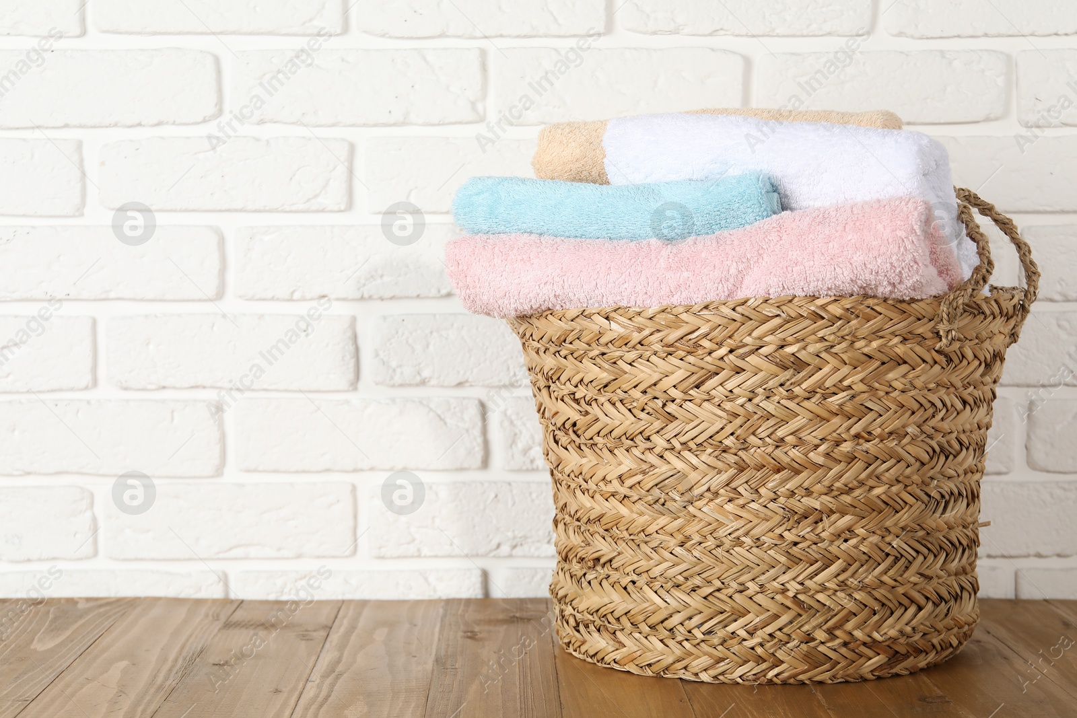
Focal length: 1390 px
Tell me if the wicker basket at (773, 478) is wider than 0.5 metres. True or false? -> false
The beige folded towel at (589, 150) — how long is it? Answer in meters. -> 0.297
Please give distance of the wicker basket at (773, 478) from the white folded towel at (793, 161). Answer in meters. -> 0.231
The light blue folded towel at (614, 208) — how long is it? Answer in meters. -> 0.240
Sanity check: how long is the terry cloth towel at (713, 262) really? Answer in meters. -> 0.346
